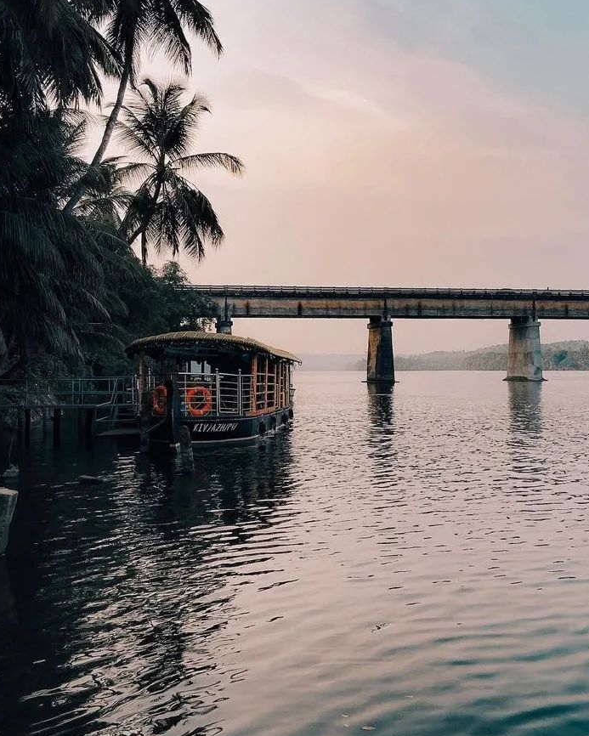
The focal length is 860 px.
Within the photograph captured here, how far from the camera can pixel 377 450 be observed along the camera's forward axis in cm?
3262

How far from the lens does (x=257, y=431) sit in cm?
3534

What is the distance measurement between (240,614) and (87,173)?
24.6m

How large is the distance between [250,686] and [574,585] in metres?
5.79

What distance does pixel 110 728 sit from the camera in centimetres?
750

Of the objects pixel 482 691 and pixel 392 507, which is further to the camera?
pixel 392 507

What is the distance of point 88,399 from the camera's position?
146 ft

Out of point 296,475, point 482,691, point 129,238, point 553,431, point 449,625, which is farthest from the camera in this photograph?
point 129,238

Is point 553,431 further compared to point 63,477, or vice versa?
point 553,431

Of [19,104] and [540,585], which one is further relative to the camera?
[19,104]

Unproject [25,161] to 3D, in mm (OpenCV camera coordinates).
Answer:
(-8261, -6353, 27013)

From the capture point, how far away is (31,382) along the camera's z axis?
120ft

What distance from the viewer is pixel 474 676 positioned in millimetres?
8670

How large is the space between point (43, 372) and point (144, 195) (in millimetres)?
11994

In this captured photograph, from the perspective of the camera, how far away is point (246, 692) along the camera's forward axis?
834cm

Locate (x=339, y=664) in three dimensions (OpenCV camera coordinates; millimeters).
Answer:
(486, 3183, 9148)

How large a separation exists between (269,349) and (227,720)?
2898cm

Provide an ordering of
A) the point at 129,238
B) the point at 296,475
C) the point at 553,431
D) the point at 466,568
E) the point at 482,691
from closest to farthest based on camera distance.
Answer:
the point at 482,691 → the point at 466,568 → the point at 296,475 → the point at 553,431 → the point at 129,238

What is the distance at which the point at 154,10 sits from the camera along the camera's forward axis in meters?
35.0

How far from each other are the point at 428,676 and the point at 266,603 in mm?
3375

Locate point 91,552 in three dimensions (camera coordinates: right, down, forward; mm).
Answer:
(-3516, 3199, 15059)

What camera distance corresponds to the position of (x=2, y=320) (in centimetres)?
2655

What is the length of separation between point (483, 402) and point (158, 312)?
108 ft
